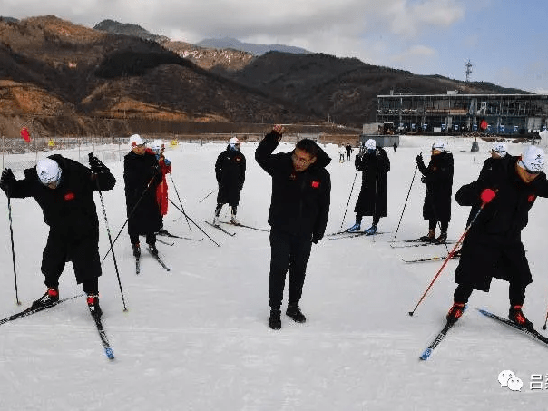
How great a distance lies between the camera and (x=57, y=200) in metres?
4.03

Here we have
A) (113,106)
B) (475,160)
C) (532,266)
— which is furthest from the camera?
(113,106)

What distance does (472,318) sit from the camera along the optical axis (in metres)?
4.36

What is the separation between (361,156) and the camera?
27.6ft

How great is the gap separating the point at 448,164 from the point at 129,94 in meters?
75.4

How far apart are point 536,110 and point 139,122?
56320 millimetres

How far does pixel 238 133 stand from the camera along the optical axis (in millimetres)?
64843

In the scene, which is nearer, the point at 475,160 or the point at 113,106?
the point at 475,160

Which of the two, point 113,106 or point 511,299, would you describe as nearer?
point 511,299

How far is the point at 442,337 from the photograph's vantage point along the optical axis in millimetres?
3870

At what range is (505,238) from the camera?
3881 millimetres

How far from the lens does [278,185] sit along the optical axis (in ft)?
12.8

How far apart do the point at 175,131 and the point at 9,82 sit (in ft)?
82.3

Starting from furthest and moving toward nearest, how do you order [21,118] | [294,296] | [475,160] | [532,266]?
[21,118] → [475,160] → [532,266] → [294,296]

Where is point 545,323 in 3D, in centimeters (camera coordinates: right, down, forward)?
(262, 114, 407)

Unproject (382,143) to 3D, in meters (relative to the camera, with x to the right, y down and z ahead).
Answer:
(10.33, -5.88, 40.67)

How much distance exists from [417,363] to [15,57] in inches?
3562

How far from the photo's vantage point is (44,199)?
4035 mm

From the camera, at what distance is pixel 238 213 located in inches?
413

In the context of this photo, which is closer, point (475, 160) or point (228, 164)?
point (228, 164)

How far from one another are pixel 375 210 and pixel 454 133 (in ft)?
186

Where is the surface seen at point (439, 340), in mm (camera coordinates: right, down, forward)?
(1488, 1214, 3821)

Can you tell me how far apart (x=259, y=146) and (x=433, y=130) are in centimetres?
6458
